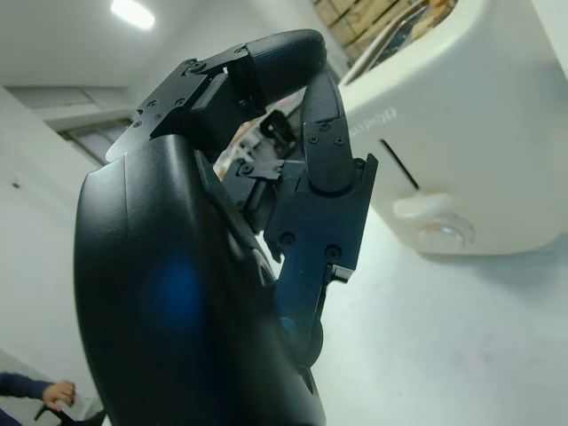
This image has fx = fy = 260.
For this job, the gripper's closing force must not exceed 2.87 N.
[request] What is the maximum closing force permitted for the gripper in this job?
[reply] 2.87 N
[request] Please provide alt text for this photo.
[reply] A tilted wrist-camera view shows a black robotic gripper in front of a white appliance on a pale surface.
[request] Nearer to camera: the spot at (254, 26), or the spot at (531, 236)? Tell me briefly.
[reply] the spot at (531, 236)
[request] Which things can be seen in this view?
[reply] A black robotic gripper, a white toaster, a white surface, a ceiling light and part of a person's arm are in view.
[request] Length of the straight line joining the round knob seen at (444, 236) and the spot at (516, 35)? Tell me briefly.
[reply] Roughly 12.8 centimetres in a straight line.
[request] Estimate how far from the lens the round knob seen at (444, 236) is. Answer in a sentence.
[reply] It's about 18.5 centimetres away.
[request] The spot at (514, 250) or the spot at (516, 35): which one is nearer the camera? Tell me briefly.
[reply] Closer: the spot at (516, 35)
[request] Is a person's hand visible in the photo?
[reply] Yes, it is.
